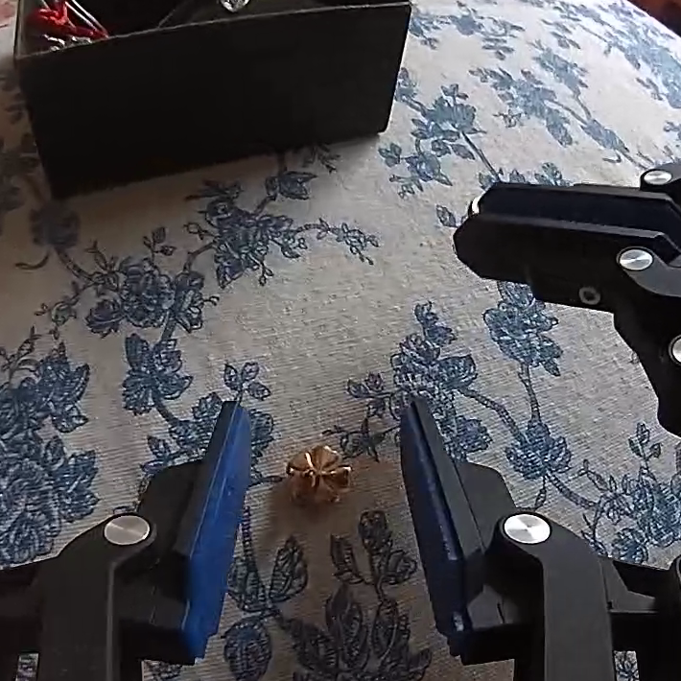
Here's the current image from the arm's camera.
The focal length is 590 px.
Measured lengthwise in real life, which is shorter, the open black box at (214, 99) or the small gold flower ornament?
Options: the small gold flower ornament | the open black box
Answer: the small gold flower ornament
Getting the open black box at (214, 99) to the small gold flower ornament means moving it which way on screen, right or left?
Options: right | left
Answer: right
For reaching the small gold flower ornament, does the open black box at (214, 99) go up or down in the picture?
Options: up | down
Answer: down
